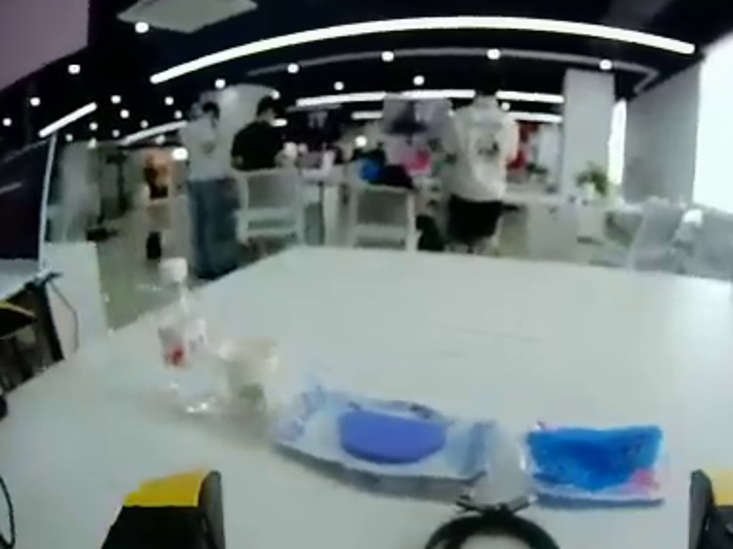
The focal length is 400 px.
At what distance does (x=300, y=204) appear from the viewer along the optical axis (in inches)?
122.37

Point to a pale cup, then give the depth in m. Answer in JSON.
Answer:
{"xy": [247, 370], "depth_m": 0.400}

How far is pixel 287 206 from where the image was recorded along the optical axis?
3.052 m

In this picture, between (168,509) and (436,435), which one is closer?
(168,509)

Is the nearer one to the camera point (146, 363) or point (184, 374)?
point (184, 374)

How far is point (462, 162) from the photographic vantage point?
8.706 ft

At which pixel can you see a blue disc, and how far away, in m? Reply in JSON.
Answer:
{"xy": [386, 433], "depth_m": 0.379}

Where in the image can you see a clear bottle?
(184, 349)

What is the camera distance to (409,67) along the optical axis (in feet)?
17.277

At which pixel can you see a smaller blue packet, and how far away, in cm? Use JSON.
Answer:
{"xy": [596, 462], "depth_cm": 29.0}

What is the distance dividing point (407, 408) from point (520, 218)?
311.8 centimetres

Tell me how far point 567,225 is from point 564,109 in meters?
2.885

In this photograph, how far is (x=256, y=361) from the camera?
16.04 inches

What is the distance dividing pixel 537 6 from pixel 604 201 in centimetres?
228.6

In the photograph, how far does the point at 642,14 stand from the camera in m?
2.853

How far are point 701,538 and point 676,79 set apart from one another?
559.4 centimetres

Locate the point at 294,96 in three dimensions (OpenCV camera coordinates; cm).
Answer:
(-114.7, -260.8, 553.3)

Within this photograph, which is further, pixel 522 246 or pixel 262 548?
pixel 522 246

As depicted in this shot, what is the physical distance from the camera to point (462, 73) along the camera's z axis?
16.980 feet

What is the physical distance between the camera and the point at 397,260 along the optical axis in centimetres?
112.8

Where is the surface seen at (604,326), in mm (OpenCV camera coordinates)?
(418, 91, 626)
